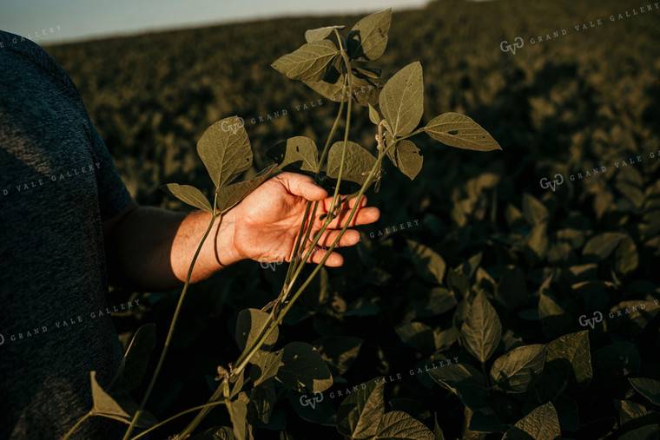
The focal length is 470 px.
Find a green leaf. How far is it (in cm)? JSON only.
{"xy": [460, 133], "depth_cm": 55.8}
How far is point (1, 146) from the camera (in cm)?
62.5
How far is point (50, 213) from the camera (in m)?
0.66
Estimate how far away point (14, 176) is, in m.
0.62
